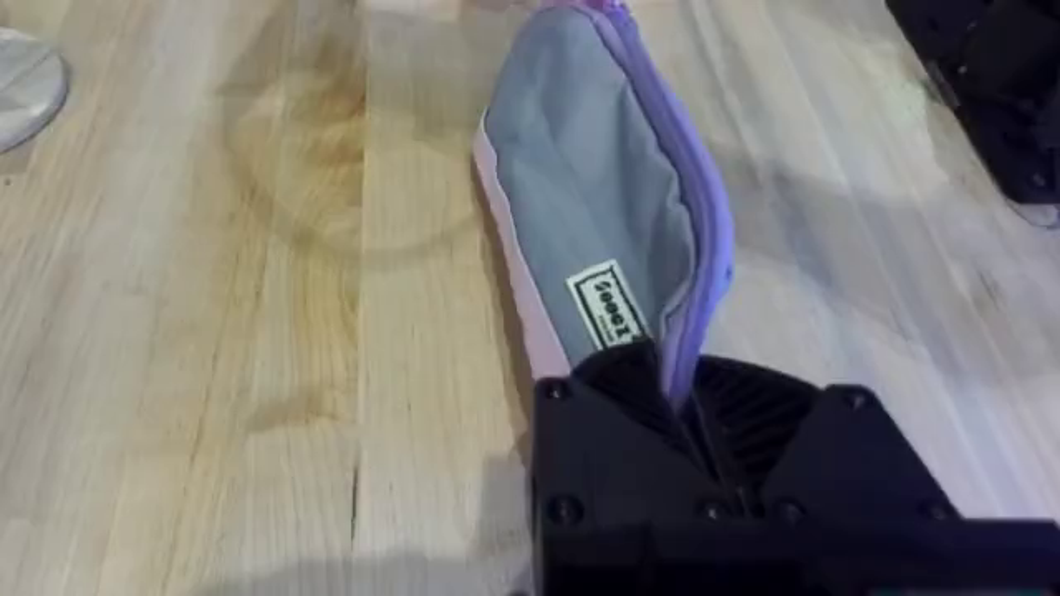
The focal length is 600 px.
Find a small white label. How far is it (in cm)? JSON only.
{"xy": [608, 308], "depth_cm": 20.2}
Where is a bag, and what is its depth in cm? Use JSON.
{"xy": [598, 171], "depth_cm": 21.6}
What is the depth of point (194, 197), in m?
0.314
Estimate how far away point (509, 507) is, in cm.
25.3
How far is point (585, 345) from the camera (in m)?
0.201
